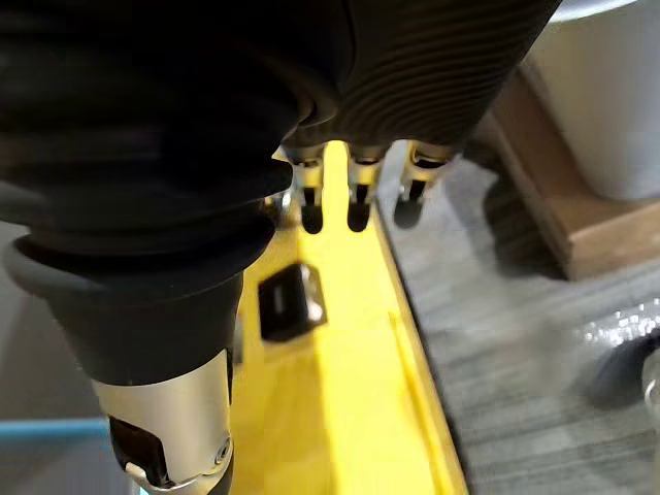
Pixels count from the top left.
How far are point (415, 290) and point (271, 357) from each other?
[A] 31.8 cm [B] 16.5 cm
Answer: A
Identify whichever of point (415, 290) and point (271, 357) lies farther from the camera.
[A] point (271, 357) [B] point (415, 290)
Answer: B
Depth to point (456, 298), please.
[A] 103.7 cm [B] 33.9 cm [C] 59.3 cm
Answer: C
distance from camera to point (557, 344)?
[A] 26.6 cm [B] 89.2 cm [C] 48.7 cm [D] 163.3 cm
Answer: C
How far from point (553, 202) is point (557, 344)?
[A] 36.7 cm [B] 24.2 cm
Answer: B
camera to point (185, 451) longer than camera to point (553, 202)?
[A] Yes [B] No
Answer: B
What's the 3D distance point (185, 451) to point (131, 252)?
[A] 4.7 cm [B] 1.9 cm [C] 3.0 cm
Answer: A
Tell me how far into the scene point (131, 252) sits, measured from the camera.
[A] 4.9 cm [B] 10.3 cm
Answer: A
